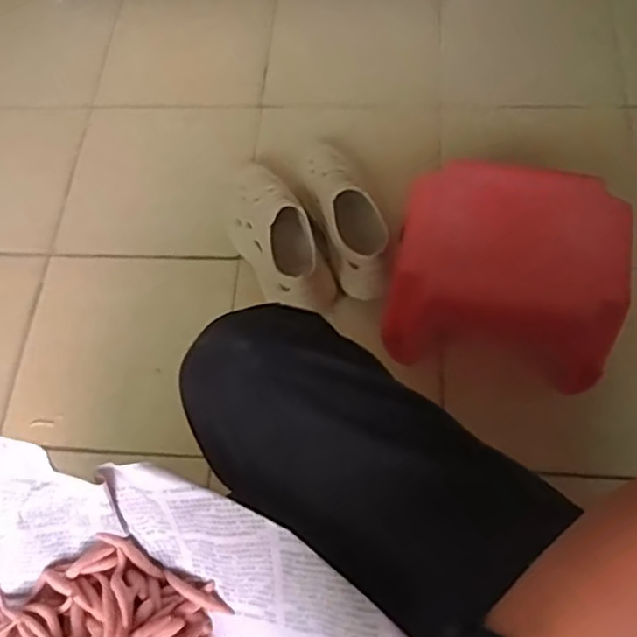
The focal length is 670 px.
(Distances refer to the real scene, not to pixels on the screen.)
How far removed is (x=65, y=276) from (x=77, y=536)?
672 mm

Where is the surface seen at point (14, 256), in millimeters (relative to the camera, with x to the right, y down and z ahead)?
(-482, -98, 1056)

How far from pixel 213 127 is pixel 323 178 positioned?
26.5 cm

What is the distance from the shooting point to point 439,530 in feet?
1.243

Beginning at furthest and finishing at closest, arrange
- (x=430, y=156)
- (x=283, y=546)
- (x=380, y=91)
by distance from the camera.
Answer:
1. (x=380, y=91)
2. (x=430, y=156)
3. (x=283, y=546)

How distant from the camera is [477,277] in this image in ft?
2.557

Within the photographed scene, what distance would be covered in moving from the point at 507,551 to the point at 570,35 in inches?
39.92

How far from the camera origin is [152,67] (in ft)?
3.824

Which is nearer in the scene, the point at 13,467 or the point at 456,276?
the point at 13,467

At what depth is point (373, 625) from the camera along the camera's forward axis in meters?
0.360

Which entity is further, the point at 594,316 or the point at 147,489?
the point at 594,316

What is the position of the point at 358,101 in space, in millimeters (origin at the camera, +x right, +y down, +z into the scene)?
(70, -383, 1174)

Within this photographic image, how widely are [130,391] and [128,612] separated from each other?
0.563 m

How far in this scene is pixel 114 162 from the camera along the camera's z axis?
112.8 centimetres

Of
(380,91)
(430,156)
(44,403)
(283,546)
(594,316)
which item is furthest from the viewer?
(380,91)

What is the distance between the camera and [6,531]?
413mm

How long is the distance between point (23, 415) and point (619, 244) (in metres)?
0.789

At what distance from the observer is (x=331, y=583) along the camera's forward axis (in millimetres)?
374

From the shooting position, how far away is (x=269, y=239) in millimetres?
947

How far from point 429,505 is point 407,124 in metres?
0.877

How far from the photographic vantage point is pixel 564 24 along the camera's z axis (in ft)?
3.639

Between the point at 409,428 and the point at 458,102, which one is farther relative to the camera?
the point at 458,102

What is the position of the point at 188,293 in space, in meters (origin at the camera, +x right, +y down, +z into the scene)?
(-0.195, -0.037, 0.999)
